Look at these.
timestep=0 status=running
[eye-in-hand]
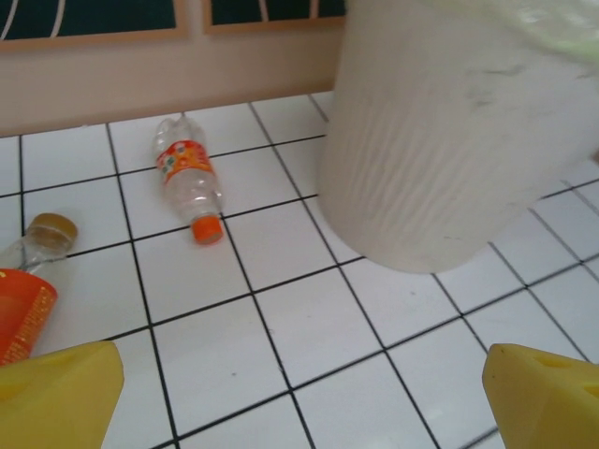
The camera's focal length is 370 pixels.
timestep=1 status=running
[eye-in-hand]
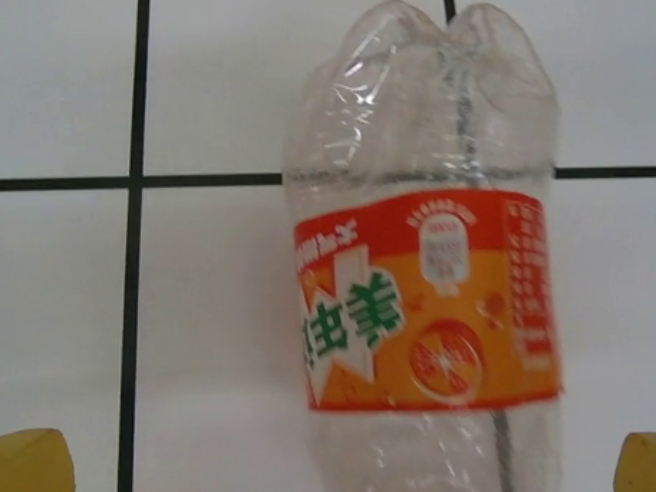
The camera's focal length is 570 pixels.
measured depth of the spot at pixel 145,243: 0.160 m
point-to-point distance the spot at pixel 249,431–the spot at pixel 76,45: 0.127 m
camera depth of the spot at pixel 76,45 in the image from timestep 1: 0.175 m
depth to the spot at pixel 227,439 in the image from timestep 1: 0.147 m
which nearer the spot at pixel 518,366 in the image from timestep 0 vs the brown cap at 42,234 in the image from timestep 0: The spot at pixel 518,366 in the image from timestep 0
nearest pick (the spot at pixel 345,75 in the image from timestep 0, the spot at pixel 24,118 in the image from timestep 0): The spot at pixel 345,75 in the image from timestep 0
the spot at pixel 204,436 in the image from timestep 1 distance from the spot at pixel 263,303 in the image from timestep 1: 0.038 m
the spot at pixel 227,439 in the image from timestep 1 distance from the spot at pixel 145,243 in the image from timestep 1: 0.058 m
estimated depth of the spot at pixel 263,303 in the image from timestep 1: 0.158 m
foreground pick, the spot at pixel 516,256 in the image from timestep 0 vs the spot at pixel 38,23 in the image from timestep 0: The spot at pixel 38,23 in the image from timestep 0
